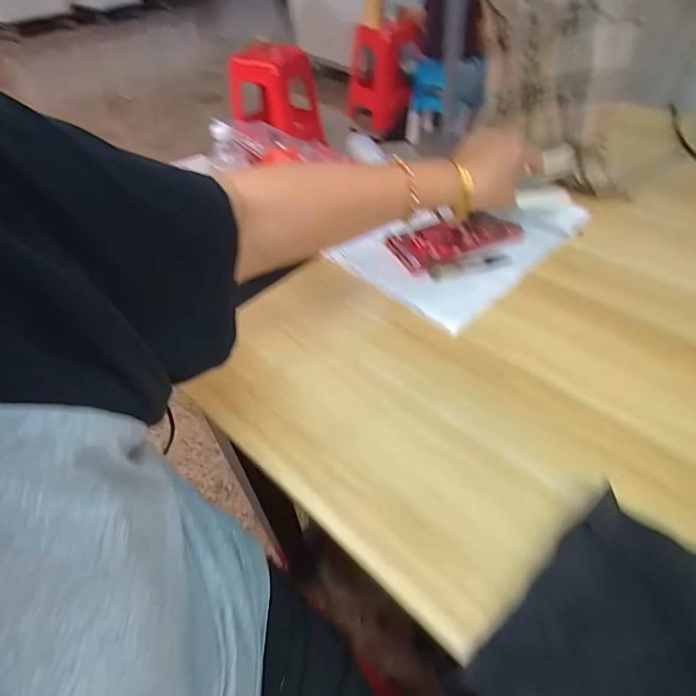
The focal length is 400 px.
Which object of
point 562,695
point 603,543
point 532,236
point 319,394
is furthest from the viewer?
point 532,236

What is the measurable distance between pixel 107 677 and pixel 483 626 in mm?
205

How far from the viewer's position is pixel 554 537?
0.279m

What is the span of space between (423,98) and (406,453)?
7.580 ft

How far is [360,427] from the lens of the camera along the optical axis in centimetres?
35.7

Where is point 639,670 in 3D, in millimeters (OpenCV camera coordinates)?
(161, 178, 224)

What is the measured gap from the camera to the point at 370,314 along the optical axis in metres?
0.449

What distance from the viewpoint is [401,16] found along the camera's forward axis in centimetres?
207.8

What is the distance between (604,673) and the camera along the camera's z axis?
0.223 metres

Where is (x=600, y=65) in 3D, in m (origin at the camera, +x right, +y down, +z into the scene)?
(0.285, -0.319, 0.457)

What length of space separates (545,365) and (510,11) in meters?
0.501

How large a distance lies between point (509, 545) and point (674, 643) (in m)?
0.095

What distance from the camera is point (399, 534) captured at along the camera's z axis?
294 millimetres

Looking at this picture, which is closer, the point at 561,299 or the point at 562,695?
the point at 562,695

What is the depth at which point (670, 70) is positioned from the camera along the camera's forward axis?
0.884 meters

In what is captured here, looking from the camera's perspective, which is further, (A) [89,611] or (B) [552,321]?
(B) [552,321]

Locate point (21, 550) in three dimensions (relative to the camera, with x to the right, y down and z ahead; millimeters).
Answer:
(-107, 66, 132)

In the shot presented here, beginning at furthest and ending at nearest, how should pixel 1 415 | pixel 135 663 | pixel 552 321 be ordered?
pixel 552 321, pixel 135 663, pixel 1 415

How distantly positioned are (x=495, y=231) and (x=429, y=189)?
163 mm

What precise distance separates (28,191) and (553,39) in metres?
0.604

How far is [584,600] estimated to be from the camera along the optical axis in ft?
0.823

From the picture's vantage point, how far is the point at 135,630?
161 millimetres

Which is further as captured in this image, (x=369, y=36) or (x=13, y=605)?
(x=369, y=36)
